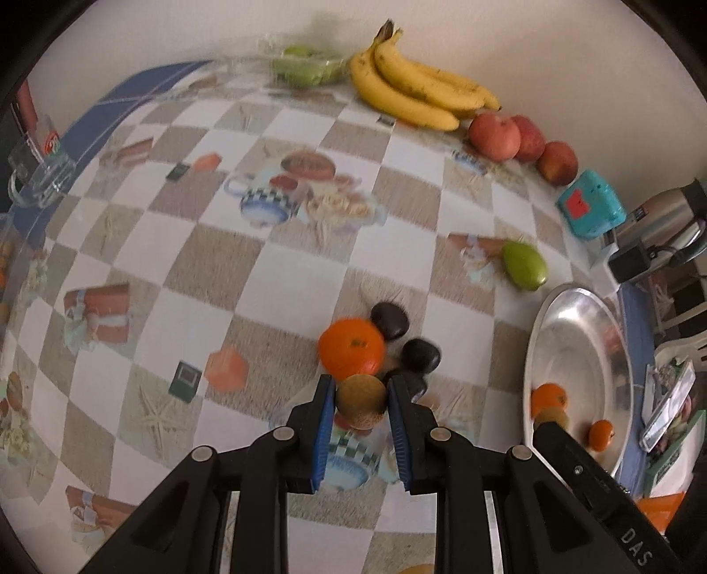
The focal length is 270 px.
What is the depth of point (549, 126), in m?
0.302
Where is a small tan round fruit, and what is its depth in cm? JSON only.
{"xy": [362, 397], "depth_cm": 11.3}
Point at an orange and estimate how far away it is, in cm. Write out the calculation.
Position in the image: (352, 347)
Opposite edges: (319, 354), (384, 341)
Size in pixels = sqrt((384 - 319)^2 + (354 - 341)^2) = 66 px
Real size ≈ 3.9 cm
Depth = focal length * real size / size in pixels = 270 * 3.9 / 66 = 16.0 cm
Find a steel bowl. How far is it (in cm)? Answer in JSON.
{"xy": [575, 347], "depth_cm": 22.8}
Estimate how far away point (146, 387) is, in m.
0.140
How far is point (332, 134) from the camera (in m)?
0.244
